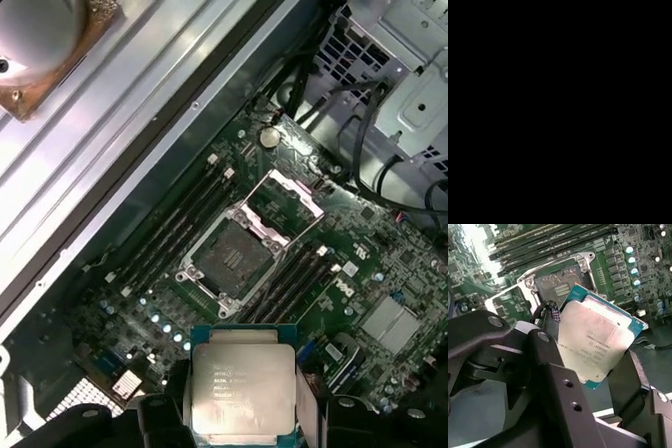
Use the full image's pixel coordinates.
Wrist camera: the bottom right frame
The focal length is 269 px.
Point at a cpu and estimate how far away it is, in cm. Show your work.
Position in the image: (597, 338)
Edges: (560, 308), (620, 358)
Size in the image = √((620 - 560)² + (358 - 308)²) = 78 px
Actual size ≈ 4.6 cm
Distance = focal length × actual size / size in the image = 269 × 4.6 / 78 = 15.9 cm
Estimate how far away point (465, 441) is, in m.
0.290
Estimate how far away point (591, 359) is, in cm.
15.9
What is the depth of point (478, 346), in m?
0.096
